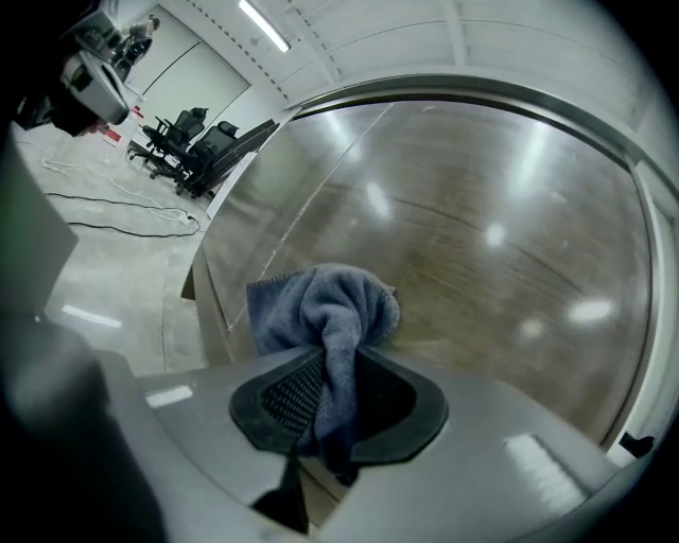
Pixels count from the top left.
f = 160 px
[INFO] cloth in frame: true
